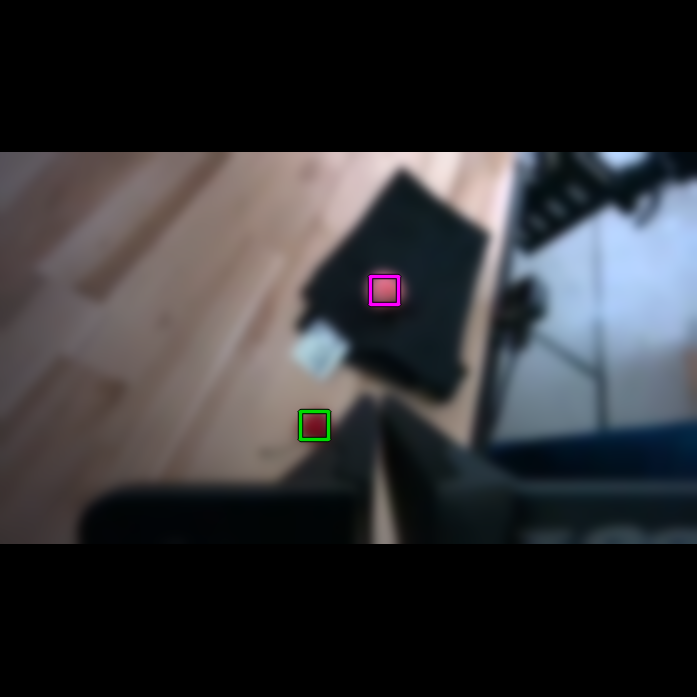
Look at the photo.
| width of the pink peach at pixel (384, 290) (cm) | 3 |
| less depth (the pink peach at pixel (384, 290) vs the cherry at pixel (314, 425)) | cherry |
